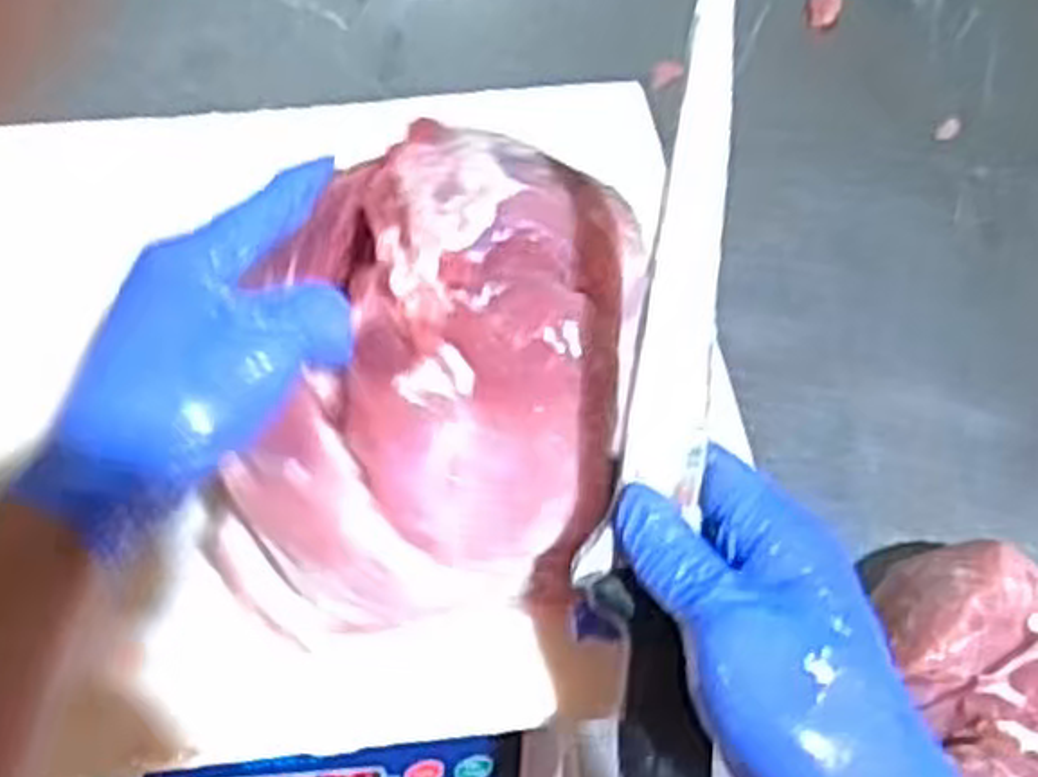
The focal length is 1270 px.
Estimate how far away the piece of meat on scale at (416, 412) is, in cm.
45.6
